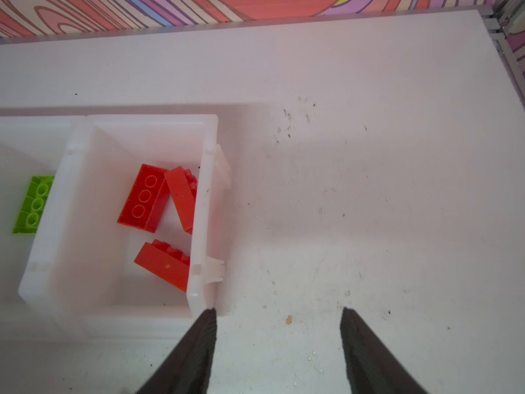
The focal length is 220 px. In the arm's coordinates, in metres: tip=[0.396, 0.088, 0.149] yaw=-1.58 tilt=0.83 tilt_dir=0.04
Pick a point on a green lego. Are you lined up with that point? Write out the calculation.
Green lego: at (28, 218)
Spot straight below the gripper: (280, 299)
Offset right in the picture ≈ -0.274 m
Offset up in the picture ≈ 0.078 m
Picture right, in the arm's axes = (cos(yaw), sin(yaw)) = (cos(-1.58), sin(-1.58)) = (-0.009, -1.000)
Picture up, in the arm's axes = (-sin(yaw), cos(yaw)) = (1.000, -0.009)
Move = offset right × picture right + offset up × picture up = -0.274 × (-0.009, -1.000) + 0.078 × (1.000, -0.009) = (0.080, 0.273) m
Target = tip + move = (0.396, 0.088) + (0.080, 0.273) = (0.476, 0.361) m
Distance to move = √(0.080² + 0.273²) = 0.284 m
Lined up (within 0.02 m)? 0.284 ≥ 0.02, so no
